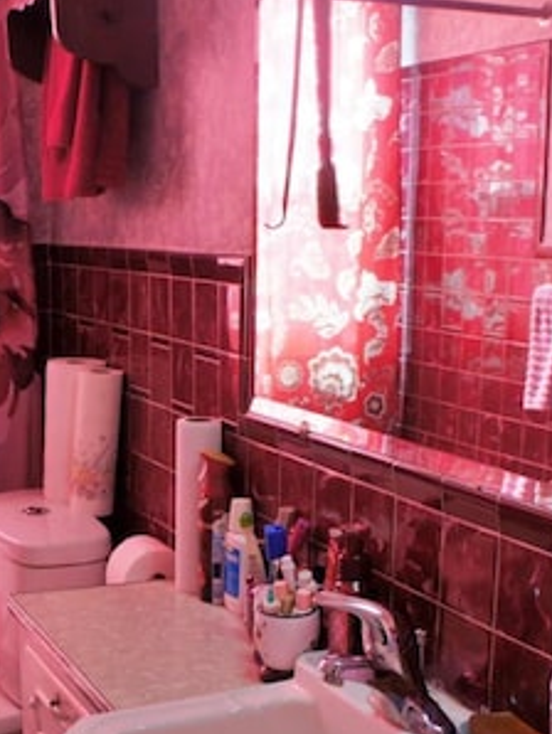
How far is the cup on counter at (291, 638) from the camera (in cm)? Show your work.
Edges: (265, 585), (265, 680)
True span ≈ 13.7 cm
Span in the image = 680 - 585 = 95 px
Focal length ≈ 1320 px
Distance = focal length · true span / span in the image = 1320 · 13.7 / 95 = 190.4 cm
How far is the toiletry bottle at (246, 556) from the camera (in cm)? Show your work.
Edges: (243, 498), (247, 629)
True span ≈ 21.3 cm
Span in the image = √((247 - 243)² + (629 - 498)²) = 131 px
Distance = focal length · true span / span in the image = 1320 · 21.3 / 131 = 214.6 cm
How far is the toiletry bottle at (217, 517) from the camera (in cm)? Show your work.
Edges: (217, 452), (206, 601)
True span ≈ 26.2 cm
Span in the image = √((217 - 206)² + (601 - 452)²) = 149 px
Distance = focal length · true span / span in the image = 1320 · 26.2 / 149 = 232.1 cm
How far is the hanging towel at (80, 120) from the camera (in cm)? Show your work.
Edges: (56, 39), (56, 201)
True span ≈ 31.7 cm
Span in the image = 201 - 39 = 162 px
Distance = focal length · true span / span in the image = 1320 · 31.7 / 162 = 258.3 cm
